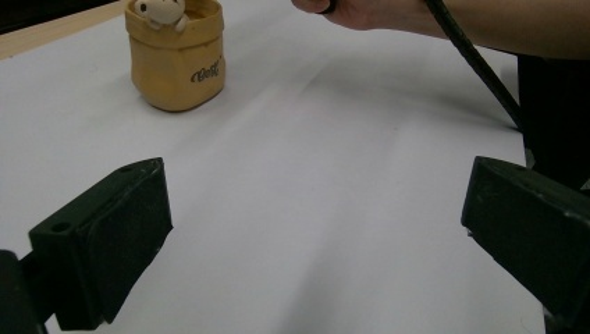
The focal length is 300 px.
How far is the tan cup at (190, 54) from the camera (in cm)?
24.1
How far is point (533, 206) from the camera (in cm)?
7.1
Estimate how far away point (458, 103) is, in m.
0.34
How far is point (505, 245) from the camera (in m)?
0.08
